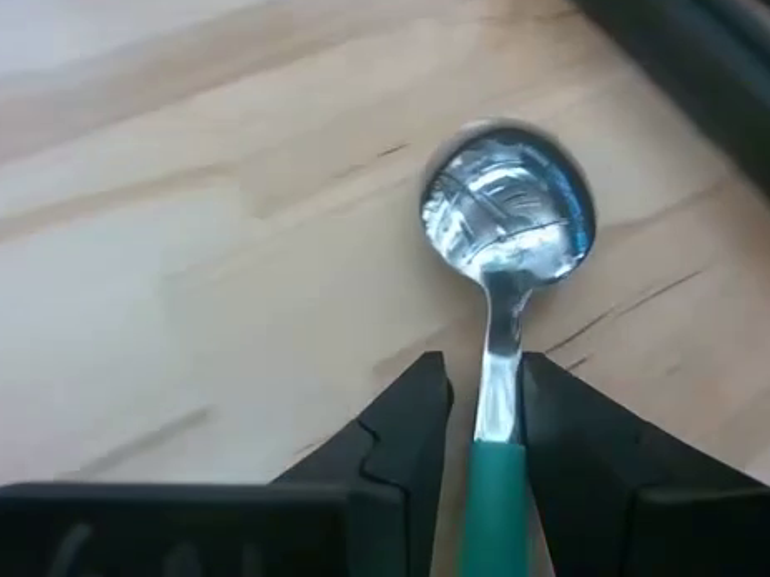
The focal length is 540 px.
Up/down (gripper camera) from the gripper's centerline to the spoon bowl at pixel [508, 203]	Up
fingertip advance needed to reach the spoon bowl at pixel [508, 203]	10 millimetres
sideways offset of the spoon bowl at pixel [508, 203] from fingertips	Right by 6 millimetres
